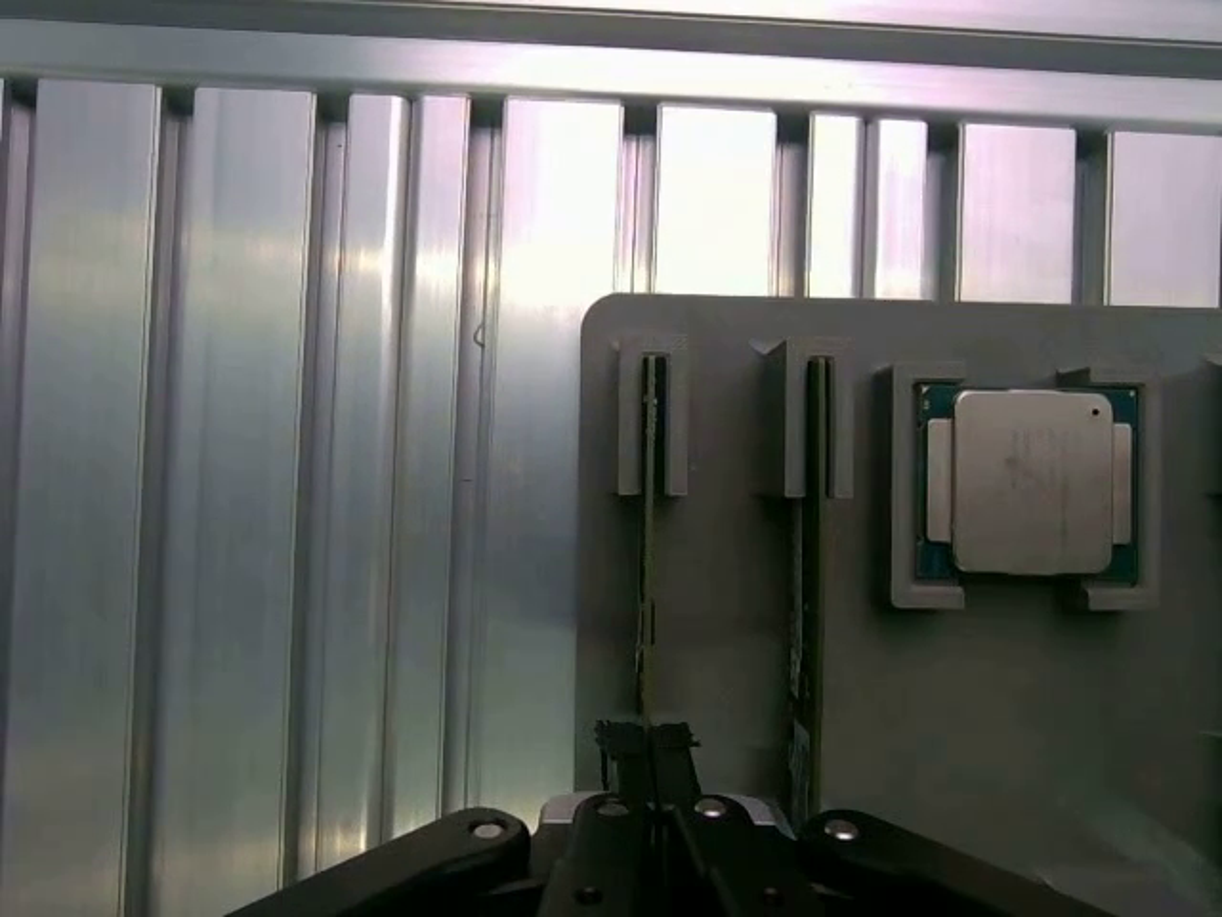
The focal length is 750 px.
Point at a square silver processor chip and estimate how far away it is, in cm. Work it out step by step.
Pixel: (1033, 449)
Opposite edges: (1032, 390), (1032, 574)
Size in the image = 574 − 390 = 184 px
Actual size ≈ 4.3 cm
Depth = focal length × actual size ÷ size in the image = 750 × 4.3 ÷ 184 = 17.5 cm
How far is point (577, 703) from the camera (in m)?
0.186
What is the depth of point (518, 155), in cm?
19.4
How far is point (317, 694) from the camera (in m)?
0.191
